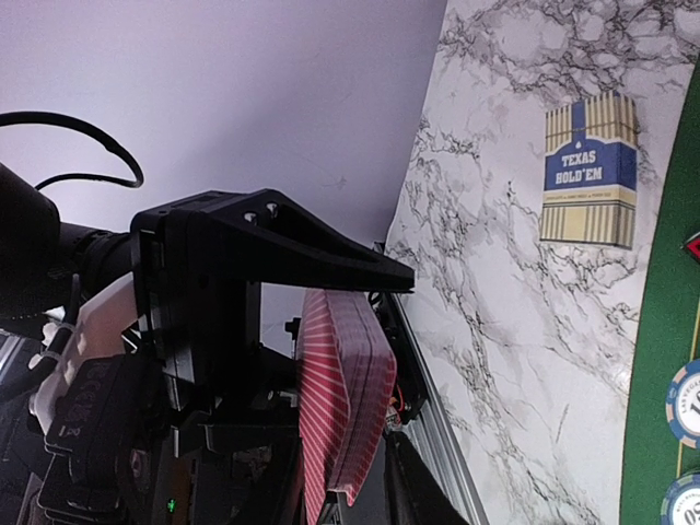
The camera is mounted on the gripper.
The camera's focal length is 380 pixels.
camera to the point at 596,231 longer than camera to the point at 25,236? Reply YES or NO.
YES

So how much further back is the point at 434,424 than the point at 167,248, then?
From the viewpoint, the point at 434,424 is farther than the point at 167,248 by approximately 0.253 m.

I want to know how far the point at 167,248 is from the point at 522,478.
The segment joining the point at 167,248 and the point at 522,478 has a length of 0.275 m.

